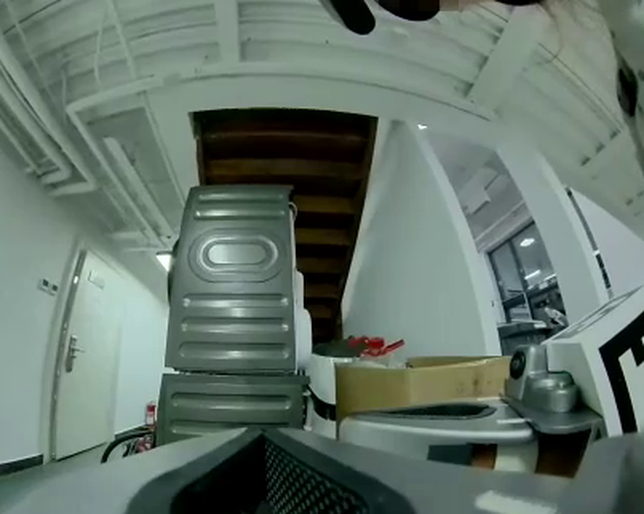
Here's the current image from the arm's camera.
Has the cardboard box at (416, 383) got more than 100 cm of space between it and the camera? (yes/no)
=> No.
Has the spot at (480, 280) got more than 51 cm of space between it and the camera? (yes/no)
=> Yes.
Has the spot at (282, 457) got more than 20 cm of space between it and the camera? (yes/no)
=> No.
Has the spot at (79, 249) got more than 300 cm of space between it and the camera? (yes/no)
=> No.
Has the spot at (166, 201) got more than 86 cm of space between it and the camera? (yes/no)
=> Yes.
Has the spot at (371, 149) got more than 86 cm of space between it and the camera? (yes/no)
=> Yes.
